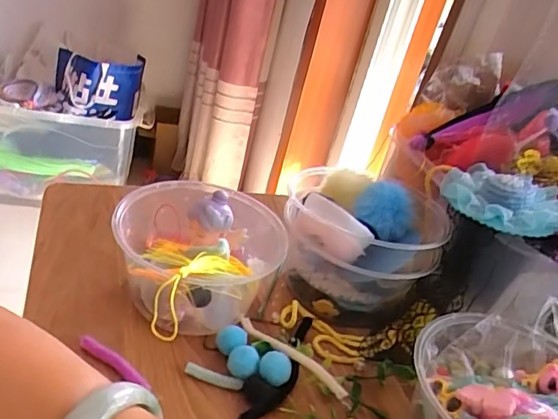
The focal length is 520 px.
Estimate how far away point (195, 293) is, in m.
0.329
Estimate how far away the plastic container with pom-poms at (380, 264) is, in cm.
38.1
